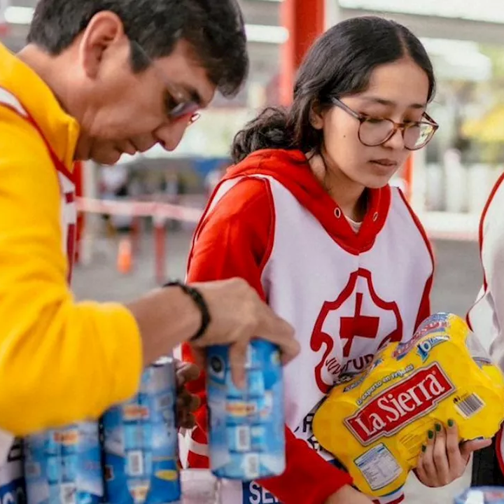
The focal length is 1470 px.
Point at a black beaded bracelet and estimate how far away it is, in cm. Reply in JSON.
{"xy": [199, 304], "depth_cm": 163.8}
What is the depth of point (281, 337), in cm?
170.1
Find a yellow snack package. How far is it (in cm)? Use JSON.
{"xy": [411, 402], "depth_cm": 192.8}
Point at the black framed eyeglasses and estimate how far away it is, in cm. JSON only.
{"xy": [389, 128], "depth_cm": 202.9}
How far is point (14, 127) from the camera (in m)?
1.579
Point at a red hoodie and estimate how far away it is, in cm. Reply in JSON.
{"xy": [247, 260], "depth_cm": 193.9}
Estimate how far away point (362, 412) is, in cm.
194.9
